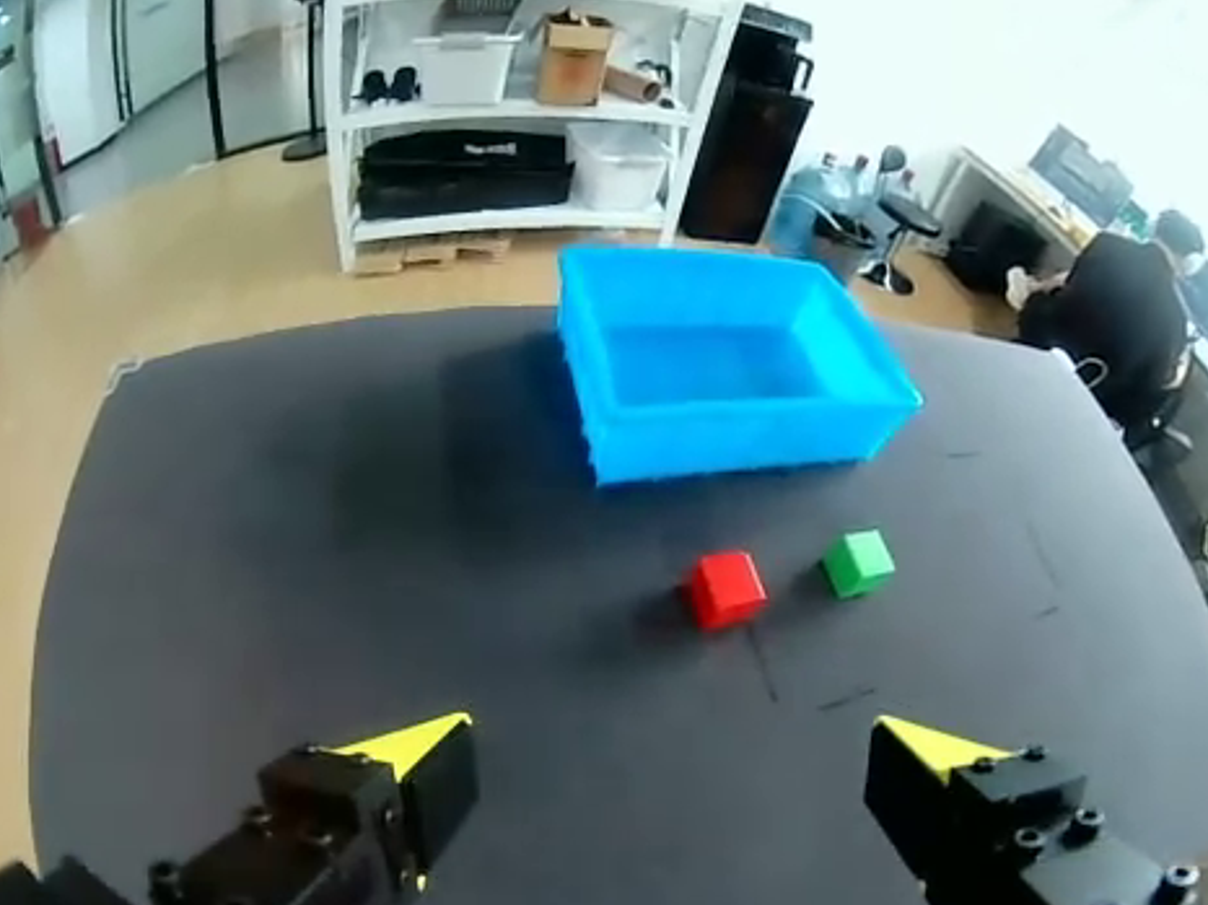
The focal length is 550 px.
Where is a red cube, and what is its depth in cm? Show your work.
Position in the image: (724, 589)
Edges: (691, 599), (758, 577)
Span in the image = sqrt((758 - 691)^2 + (599 - 577)^2) = 71 px
True span ≈ 3.8 cm
Depth = focal length * true span / span in the image = 550 * 3.8 / 71 = 29.4 cm
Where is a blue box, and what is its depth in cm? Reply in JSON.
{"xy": [711, 359], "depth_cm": 41.3}
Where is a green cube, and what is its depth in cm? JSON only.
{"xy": [861, 564], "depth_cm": 31.1}
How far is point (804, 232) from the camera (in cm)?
184.5
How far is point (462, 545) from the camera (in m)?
0.292
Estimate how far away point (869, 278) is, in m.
2.027
